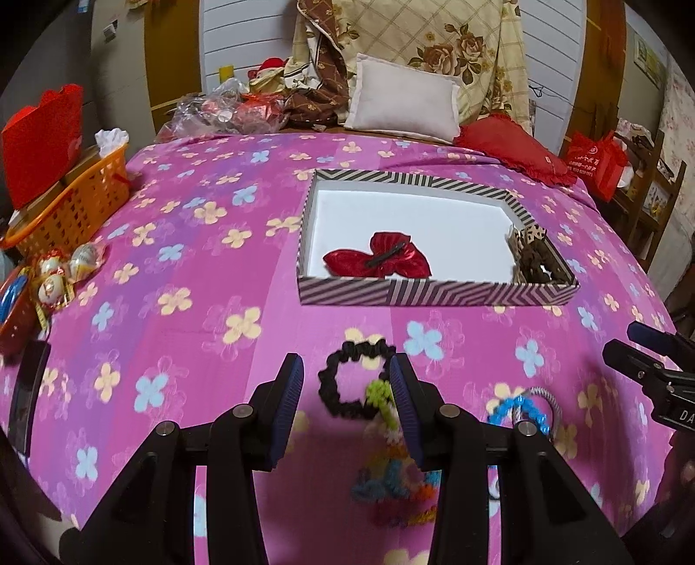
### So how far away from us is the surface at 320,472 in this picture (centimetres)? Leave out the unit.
14.9

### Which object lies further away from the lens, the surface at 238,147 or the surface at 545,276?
surface at 238,147

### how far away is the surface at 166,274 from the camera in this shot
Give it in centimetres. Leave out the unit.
26.1

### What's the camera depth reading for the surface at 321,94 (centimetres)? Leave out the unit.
70.3

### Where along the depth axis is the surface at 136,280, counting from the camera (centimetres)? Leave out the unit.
25.2

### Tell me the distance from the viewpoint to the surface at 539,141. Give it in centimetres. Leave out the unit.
89.3

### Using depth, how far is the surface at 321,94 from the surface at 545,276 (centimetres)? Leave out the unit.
84.2

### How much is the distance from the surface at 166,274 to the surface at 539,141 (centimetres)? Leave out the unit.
148.7

